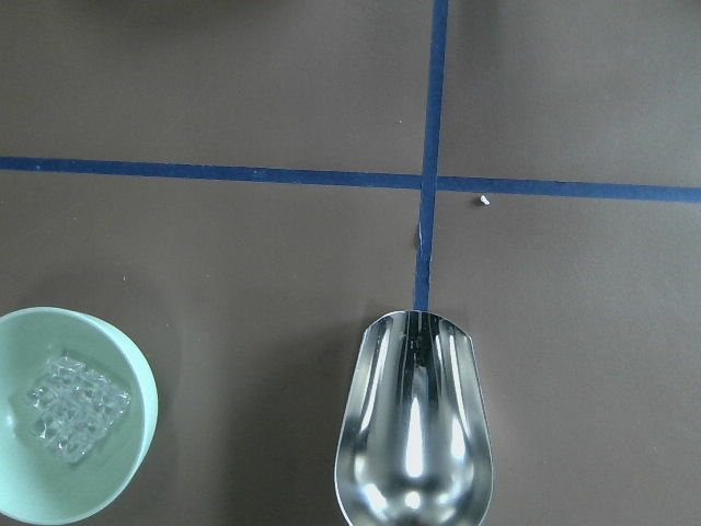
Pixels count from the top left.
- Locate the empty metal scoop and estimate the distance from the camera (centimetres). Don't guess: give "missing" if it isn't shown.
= (414, 429), 32.5 centimeters
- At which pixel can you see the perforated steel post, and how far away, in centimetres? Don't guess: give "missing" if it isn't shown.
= missing
